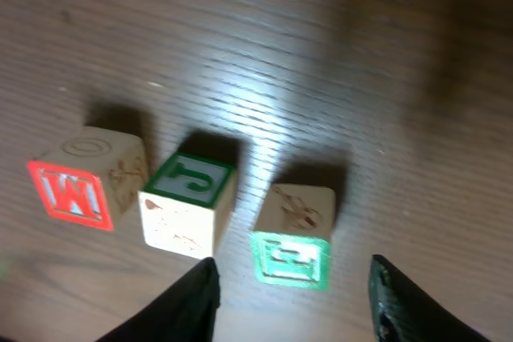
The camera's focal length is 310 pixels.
Lateral offset, tool tip to the wooden block located at x=188, y=195? left 0.038 m
I need the approach-axis distance from the fingertips to the green block located at x=292, y=256. 0.021 m
how much further forward from fingertips to the wooden block located at x=188, y=195 0.030 m
